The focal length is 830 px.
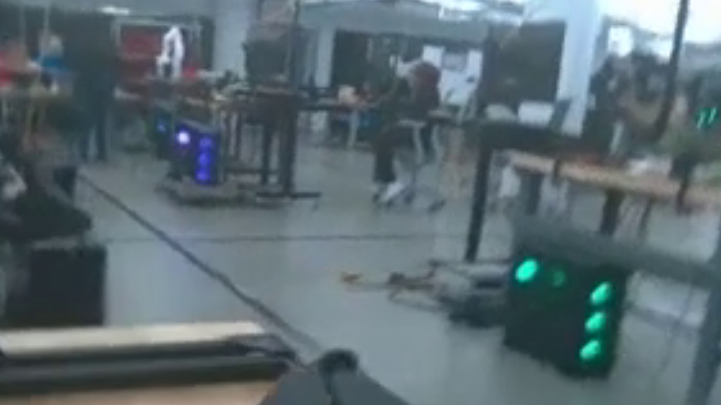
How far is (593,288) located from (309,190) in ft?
6.924

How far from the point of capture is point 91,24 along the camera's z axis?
4.700m

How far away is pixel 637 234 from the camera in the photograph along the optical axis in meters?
4.047

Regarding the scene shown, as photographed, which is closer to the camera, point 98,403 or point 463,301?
point 98,403

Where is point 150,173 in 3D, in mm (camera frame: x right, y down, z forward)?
(-1291, -178, 4997)

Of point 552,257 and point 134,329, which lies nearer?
point 134,329

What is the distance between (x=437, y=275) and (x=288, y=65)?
1593 millimetres

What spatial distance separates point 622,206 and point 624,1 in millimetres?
1428

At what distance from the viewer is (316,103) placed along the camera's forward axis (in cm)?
521.3

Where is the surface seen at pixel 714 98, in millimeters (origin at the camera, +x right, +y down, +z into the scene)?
(1673, -483, 4292)

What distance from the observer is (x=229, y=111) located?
16.735 feet

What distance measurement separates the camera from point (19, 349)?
2.592 feet

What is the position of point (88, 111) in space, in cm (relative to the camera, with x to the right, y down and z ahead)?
(-158.8, -52.9, 474.7)

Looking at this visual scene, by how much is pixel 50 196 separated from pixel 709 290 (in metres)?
3.613

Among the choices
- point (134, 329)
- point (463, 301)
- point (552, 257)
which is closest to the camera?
point (134, 329)

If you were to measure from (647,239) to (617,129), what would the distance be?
25.30 inches

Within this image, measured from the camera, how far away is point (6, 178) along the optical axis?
61.3 centimetres

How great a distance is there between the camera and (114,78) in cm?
480.3

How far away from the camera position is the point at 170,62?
16.140 ft

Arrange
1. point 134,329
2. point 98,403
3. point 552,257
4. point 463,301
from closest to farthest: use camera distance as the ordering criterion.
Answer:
1. point 98,403
2. point 134,329
3. point 552,257
4. point 463,301

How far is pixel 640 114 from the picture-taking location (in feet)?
14.363

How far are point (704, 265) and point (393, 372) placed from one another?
4.697 ft
